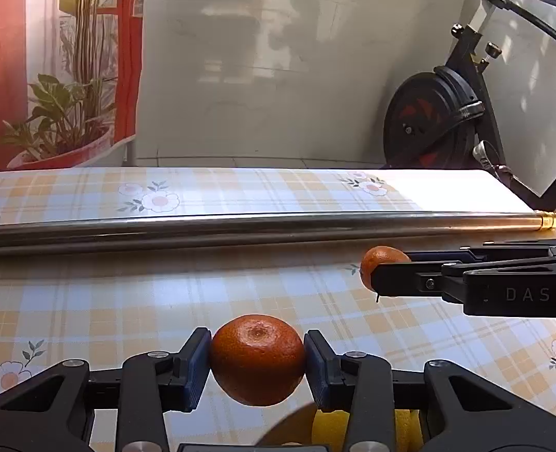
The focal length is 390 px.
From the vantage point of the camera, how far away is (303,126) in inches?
60.53

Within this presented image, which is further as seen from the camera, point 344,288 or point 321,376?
point 344,288

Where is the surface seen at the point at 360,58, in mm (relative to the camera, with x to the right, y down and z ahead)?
(333, -666, 1416)

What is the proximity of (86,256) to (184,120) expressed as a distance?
3.799ft

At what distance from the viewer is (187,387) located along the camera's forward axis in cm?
9.7

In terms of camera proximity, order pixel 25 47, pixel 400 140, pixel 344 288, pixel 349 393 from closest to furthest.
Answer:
pixel 349 393
pixel 344 288
pixel 25 47
pixel 400 140

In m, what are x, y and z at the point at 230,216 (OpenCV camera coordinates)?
(-0.041, -0.008, 0.328)

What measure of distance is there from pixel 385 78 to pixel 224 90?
0.668m

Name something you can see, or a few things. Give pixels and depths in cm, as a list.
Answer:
- checked tabletop [4, 310]: 22.7 cm
- long metal pole [185, 230]: 31.2 cm

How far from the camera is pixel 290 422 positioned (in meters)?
0.188

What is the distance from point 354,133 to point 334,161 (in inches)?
6.09

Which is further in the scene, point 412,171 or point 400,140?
point 400,140

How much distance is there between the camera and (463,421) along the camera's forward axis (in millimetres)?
63

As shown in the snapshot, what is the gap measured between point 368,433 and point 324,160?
1.635 m

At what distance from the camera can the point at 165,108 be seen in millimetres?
1302

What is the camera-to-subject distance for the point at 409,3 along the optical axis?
130.0 centimetres

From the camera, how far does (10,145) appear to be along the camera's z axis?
72.4 cm

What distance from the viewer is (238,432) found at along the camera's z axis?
0.204 m
